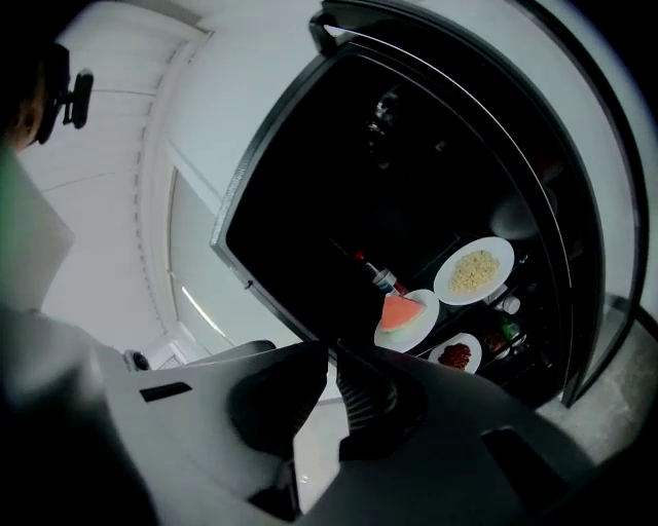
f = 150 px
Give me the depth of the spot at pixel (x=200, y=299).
153.0 centimetres.

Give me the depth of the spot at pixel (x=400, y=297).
27.1 centimetres.

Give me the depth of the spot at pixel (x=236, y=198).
19.0 centimetres.

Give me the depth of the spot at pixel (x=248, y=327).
127.7 centimetres.

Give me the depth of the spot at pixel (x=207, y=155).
62.1 centimetres.

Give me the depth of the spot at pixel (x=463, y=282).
20.9 centimetres.

